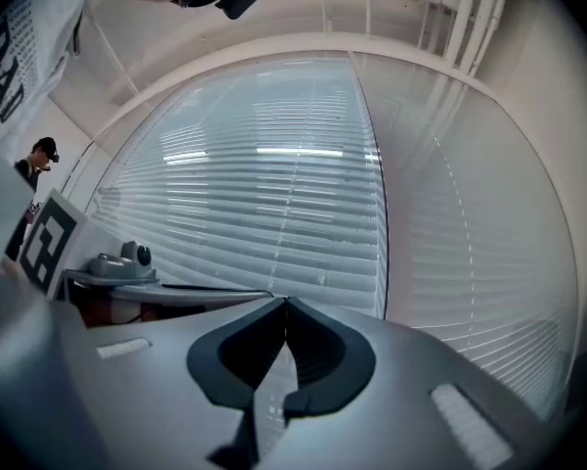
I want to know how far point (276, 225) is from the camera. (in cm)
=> In this image, the depth of point (276, 225) is roughly 24.8 cm.
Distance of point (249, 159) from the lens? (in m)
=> Point (249, 159) appears at a camera distance of 0.301 m.
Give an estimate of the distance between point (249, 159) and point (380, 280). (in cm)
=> Between point (249, 159) and point (380, 280), the distance is 33.1 cm.
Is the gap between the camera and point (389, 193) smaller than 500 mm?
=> yes
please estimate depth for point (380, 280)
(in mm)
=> The depth of point (380, 280) is 201 mm.
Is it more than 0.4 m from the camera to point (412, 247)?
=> no
